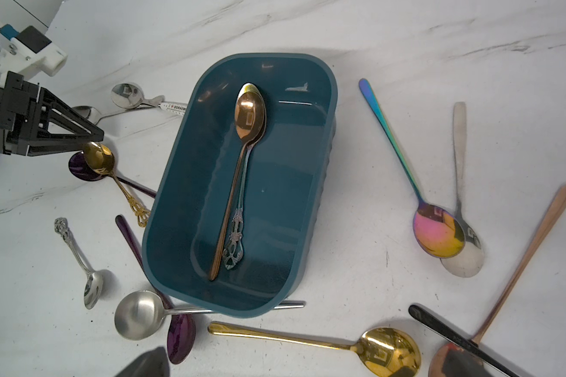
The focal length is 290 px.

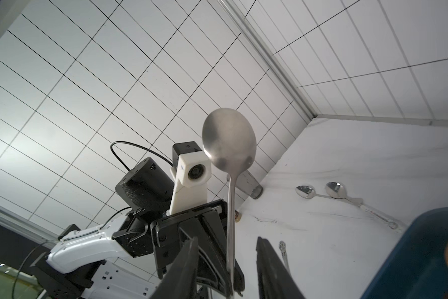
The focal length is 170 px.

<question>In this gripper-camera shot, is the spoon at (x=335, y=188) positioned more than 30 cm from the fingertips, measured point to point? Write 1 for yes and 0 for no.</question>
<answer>1</answer>
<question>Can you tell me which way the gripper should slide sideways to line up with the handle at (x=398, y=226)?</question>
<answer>Right</answer>
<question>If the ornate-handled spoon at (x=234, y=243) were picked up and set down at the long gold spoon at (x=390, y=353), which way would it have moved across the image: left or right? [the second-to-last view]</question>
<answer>Right</answer>
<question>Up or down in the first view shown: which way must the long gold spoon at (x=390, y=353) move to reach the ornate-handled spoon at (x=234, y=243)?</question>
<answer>Up</answer>
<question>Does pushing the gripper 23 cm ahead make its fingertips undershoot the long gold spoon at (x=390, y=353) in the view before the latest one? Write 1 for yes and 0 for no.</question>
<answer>0</answer>
